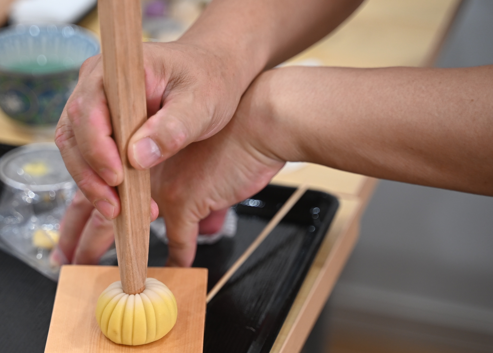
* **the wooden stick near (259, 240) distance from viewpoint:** 19in
